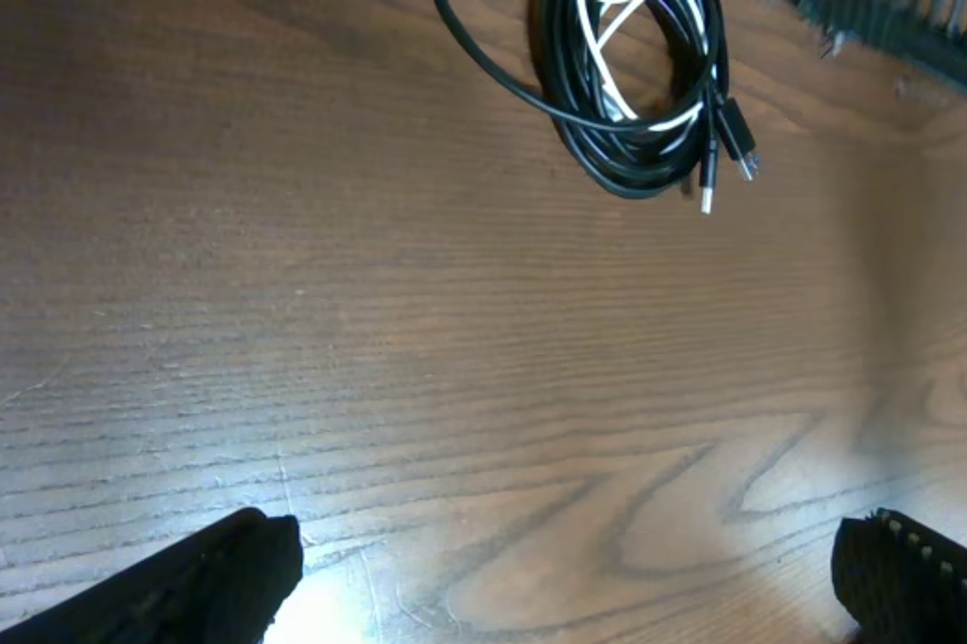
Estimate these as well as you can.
* **sideways and up-down TCP shift to the black USB plug at column 737, row 137:** 84 mm to the right; 28 mm up
